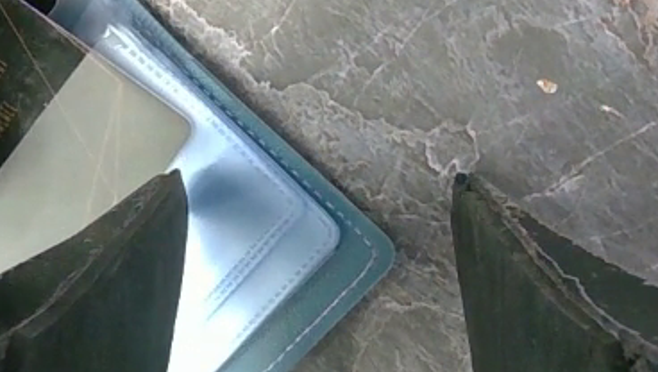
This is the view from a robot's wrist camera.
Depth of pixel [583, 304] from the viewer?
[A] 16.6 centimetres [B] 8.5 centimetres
[B] 8.5 centimetres
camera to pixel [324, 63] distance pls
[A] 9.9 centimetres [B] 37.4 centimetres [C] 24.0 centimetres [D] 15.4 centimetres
[D] 15.4 centimetres
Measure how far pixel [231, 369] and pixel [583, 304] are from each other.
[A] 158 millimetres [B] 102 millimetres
[B] 102 millimetres
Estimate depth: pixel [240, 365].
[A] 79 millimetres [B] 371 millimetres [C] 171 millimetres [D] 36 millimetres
[C] 171 millimetres
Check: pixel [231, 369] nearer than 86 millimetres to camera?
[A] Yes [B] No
[B] No
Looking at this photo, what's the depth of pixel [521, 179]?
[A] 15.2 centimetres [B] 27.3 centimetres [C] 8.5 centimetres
[A] 15.2 centimetres
